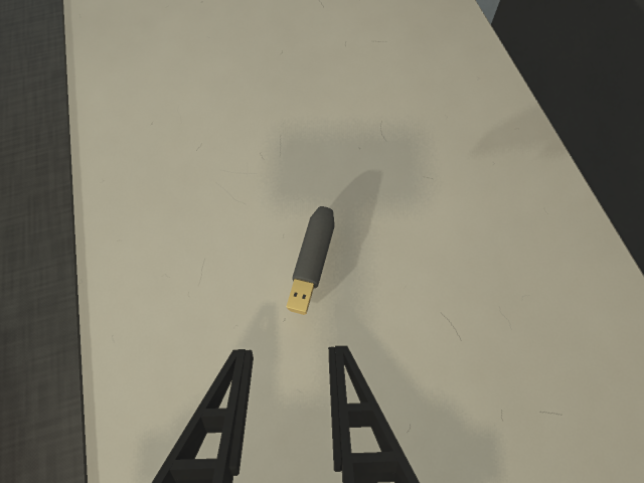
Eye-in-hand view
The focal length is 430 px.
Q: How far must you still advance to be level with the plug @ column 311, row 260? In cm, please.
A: 4.9 centimeters
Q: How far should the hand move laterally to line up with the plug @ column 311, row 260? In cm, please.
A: Right 0.7 centimeters
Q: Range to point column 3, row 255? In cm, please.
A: 19.0 centimeters
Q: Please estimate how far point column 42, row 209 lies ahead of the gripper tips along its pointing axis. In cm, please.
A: 8.7 centimeters
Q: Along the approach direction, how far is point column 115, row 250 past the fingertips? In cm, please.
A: 6.9 centimeters
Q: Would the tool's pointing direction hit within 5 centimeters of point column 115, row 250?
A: No
